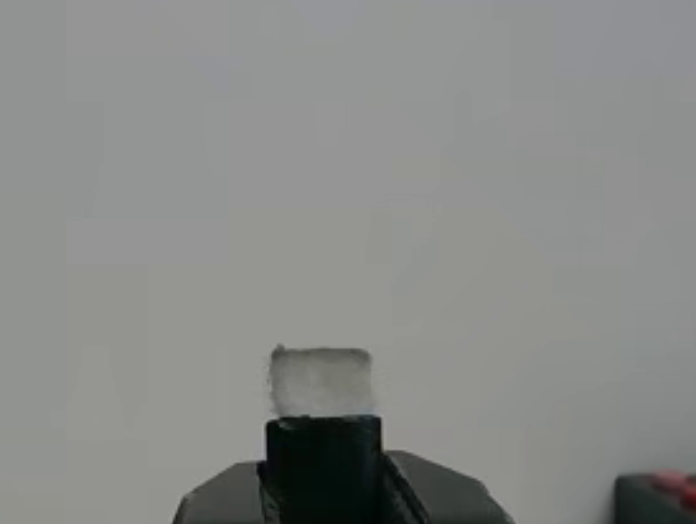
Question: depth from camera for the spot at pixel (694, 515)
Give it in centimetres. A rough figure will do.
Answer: about 60 cm

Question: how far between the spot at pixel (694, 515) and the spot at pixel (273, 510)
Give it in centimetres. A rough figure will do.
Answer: about 57 cm

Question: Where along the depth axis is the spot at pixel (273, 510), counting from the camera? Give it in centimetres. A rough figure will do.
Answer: about 9 cm

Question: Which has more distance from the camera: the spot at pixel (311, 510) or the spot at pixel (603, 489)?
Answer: the spot at pixel (603, 489)

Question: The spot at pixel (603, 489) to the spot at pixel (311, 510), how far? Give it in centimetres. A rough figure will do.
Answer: about 64 cm

